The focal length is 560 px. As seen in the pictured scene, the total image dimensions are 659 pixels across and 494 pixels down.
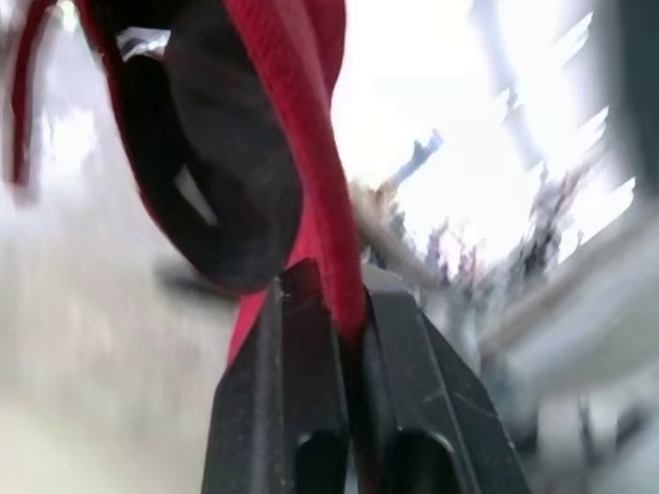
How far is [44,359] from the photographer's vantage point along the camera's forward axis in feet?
0.962

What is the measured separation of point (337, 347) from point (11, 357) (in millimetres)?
267

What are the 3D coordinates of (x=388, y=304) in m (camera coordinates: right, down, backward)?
(0.008, 0.008, -0.077)

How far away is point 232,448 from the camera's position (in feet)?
0.198

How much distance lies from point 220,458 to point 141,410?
0.301m

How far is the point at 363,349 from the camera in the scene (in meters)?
0.073

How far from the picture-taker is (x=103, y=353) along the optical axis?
0.334m

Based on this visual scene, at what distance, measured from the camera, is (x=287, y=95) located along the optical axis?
66mm

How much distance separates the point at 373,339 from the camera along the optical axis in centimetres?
7.2

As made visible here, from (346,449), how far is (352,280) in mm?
21

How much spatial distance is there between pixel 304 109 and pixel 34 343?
0.943ft

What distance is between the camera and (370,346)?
7.1 centimetres

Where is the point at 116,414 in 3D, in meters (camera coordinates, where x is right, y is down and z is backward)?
(-0.124, 0.098, -0.313)

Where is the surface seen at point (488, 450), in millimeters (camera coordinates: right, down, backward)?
(18, 23, -64)

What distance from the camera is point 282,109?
0.220ft

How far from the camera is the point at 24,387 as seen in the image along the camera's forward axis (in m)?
0.272
